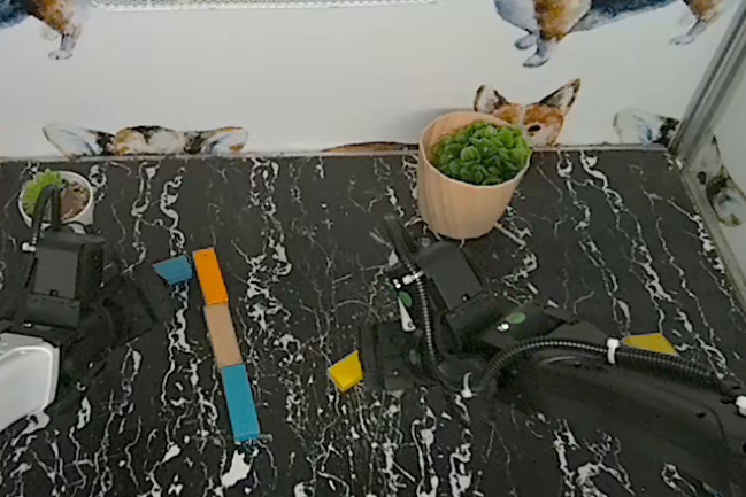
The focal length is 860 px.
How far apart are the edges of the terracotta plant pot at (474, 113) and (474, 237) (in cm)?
16.2
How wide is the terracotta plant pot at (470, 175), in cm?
13.3
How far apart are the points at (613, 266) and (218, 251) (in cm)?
51.5
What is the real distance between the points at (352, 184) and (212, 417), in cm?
41.6
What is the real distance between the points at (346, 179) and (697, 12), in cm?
50.3
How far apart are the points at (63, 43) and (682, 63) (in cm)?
83.7
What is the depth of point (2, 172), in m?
1.24
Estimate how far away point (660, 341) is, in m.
1.03
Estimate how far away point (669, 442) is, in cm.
54.1
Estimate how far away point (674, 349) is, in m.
1.03
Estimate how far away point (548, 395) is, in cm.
61.6
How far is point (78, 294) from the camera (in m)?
0.78
